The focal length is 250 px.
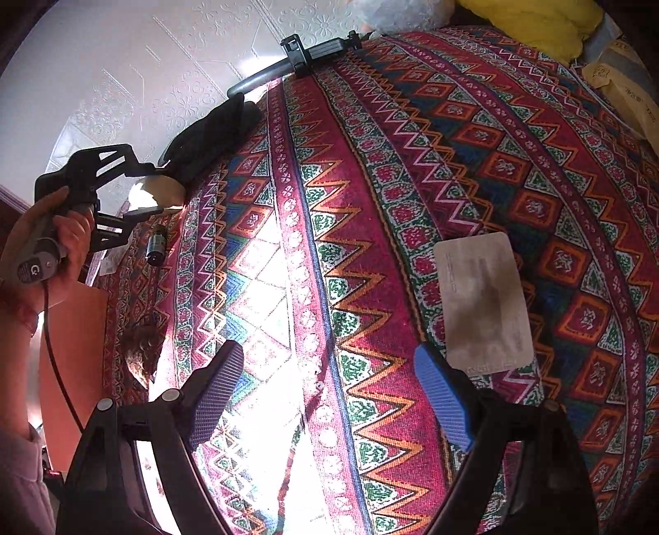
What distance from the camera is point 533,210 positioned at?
0.401 ft

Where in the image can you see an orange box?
(69,353)

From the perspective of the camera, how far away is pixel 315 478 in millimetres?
118

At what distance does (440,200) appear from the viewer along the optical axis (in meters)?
0.153

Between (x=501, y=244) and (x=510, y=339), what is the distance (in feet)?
0.186

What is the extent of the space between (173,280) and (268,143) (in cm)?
18.9

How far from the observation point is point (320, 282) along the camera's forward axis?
6.60 inches

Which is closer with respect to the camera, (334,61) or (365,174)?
(365,174)

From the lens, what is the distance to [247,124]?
0.924 ft

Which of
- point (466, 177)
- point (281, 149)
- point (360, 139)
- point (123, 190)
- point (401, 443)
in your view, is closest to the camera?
point (401, 443)

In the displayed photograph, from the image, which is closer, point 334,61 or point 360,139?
point 360,139

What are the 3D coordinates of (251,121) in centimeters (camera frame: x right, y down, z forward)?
(-9.8, -20.1, 28.4)

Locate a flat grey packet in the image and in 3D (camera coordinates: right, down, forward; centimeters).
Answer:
(482,300), at (8.7, 1.6, 12.1)

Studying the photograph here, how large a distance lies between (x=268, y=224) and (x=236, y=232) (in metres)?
0.039

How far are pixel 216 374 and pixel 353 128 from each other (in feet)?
0.747

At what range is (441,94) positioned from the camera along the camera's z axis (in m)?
0.187

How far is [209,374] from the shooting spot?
8.2cm

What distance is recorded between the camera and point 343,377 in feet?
0.453

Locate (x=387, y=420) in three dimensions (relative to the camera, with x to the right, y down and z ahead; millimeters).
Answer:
(34, 82, 119)
